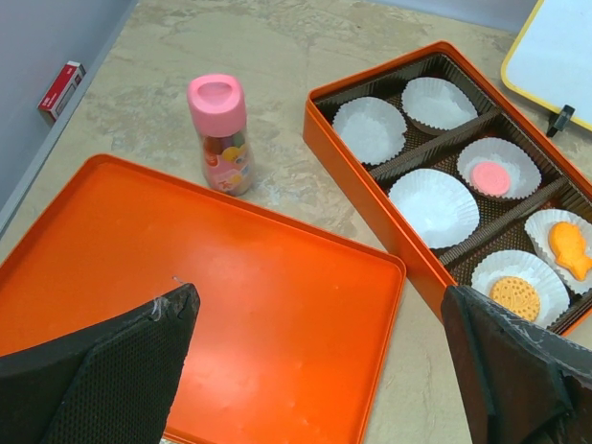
1. Would a small rightward step of the gripper, as seen by the wrist camera, shrink its side-to-side gap to the round biscuit?
yes
2. If the round biscuit were nudged away from the picture's centre line, which way would it travel, left or right?
right
3. Measuring how far the pink cookie seen at column 489, row 177 is from the orange lid, with the tape's end hooked on the pink cookie seen at column 489, row 177, which way does the tape run across the photo: right or left?
left
4. If the pink cookie seen at column 489, row 177 were slid straight toward the orange lid, would it move right or left across the image?
left
5. One statement says the fish cookie seen at column 573, row 249 is right of the image centre; another says it is left. Which should be rejected, the first or the second?
the second
